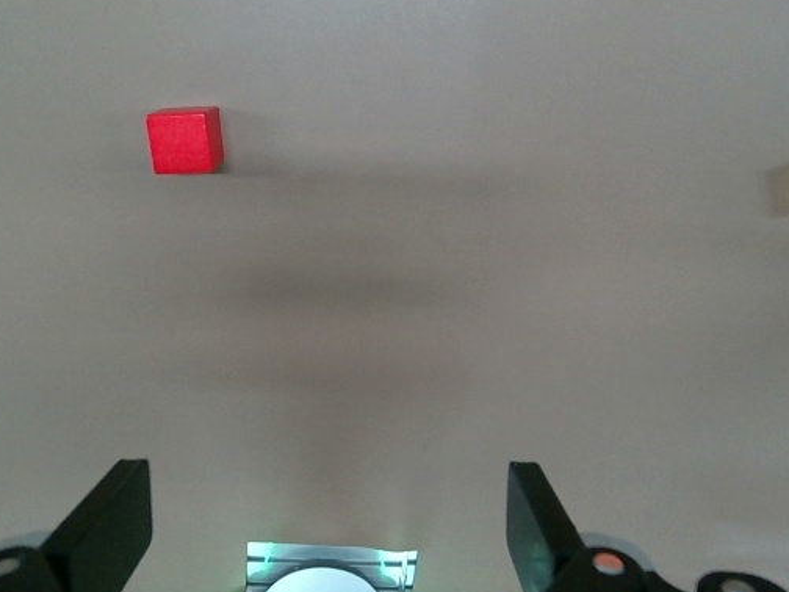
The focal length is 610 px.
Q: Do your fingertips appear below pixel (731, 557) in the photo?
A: No.
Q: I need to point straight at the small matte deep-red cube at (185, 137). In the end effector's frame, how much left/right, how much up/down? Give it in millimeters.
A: In the gripper's own frame, pointing the fingers straight at the small matte deep-red cube at (185, 137) calls for a shift of 139 mm left and 122 mm up.
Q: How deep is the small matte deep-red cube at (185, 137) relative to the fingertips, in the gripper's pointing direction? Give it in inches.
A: 13.3 in from the fingertips.
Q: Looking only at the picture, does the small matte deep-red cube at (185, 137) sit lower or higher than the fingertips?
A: The small matte deep-red cube at (185, 137) is higher in the picture.
